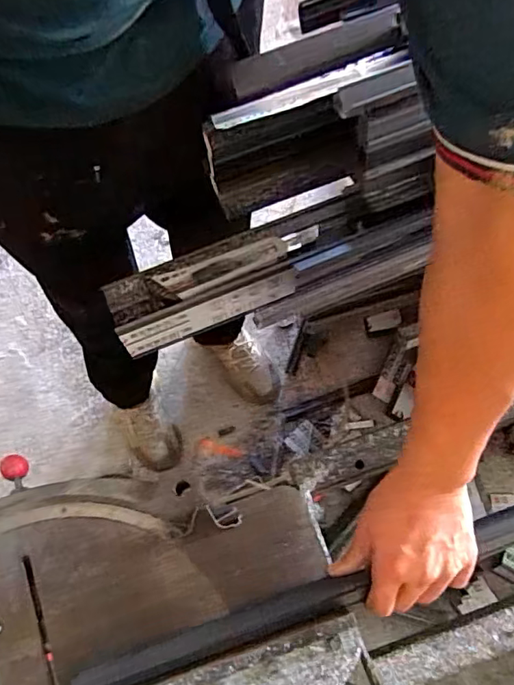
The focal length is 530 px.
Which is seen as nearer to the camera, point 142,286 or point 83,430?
point 142,286

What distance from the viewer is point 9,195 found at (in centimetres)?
64.9

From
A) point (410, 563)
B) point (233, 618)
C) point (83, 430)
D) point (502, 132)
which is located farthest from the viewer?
point (83, 430)

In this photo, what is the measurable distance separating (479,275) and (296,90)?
34.7 centimetres

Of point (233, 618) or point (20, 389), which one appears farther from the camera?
point (20, 389)

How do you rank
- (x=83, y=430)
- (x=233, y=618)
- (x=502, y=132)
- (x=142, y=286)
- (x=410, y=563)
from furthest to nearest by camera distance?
1. (x=83, y=430)
2. (x=142, y=286)
3. (x=233, y=618)
4. (x=410, y=563)
5. (x=502, y=132)

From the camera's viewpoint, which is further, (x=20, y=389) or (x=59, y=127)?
(x=20, y=389)

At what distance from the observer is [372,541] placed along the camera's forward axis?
42.5cm

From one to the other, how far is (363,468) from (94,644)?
1.041ft

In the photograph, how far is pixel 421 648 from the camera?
0.45m

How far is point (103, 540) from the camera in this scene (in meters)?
0.51

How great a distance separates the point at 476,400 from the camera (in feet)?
1.10

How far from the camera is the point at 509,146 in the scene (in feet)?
0.80

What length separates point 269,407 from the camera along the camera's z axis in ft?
4.03

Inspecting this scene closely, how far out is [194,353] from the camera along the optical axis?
129.6cm

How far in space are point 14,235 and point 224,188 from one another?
282mm

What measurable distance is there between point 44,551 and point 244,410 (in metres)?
0.76

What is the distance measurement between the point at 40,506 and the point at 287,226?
389mm

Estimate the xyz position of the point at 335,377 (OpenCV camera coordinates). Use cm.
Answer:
(18.8, 9.3, 125.8)

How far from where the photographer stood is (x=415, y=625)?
3.469ft

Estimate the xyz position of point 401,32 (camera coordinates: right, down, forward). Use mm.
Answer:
(139, -288, 566)

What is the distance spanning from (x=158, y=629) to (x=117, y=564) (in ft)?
0.25

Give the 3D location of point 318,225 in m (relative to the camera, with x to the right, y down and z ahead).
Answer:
(0.063, -0.113, 0.569)
